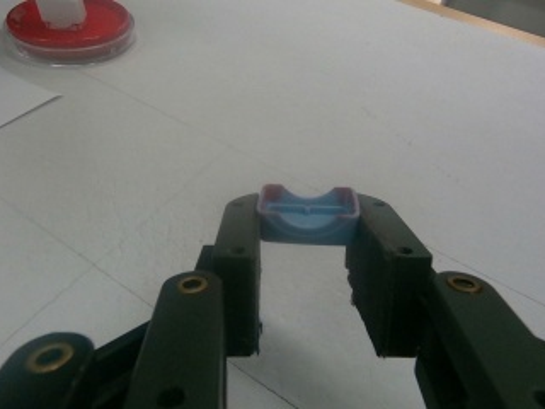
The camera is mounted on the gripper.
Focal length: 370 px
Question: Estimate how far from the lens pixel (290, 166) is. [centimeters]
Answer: Around 19.6 centimeters.

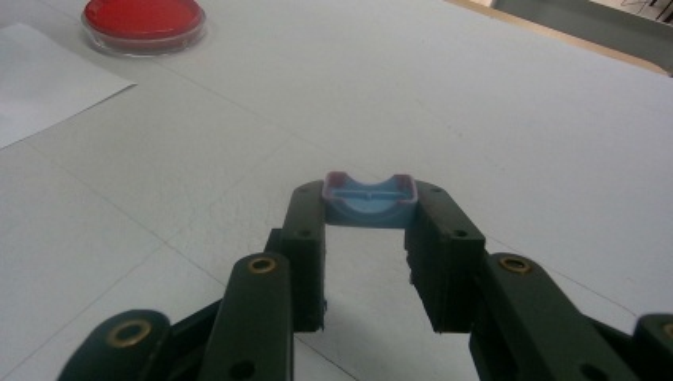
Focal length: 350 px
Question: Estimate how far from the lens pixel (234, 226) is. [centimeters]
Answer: Around 15.4 centimeters.

